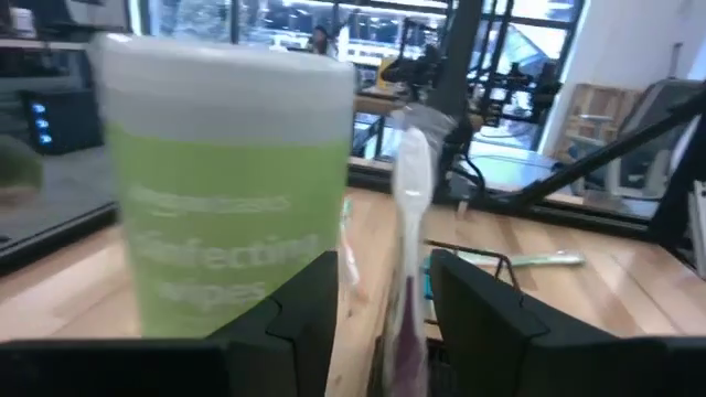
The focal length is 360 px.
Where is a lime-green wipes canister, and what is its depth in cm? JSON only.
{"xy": [228, 115], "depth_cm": 11.8}
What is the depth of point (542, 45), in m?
4.088
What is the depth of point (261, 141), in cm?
12.4
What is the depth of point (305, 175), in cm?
13.7
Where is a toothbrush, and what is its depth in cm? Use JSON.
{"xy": [413, 180], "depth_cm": 13.2}
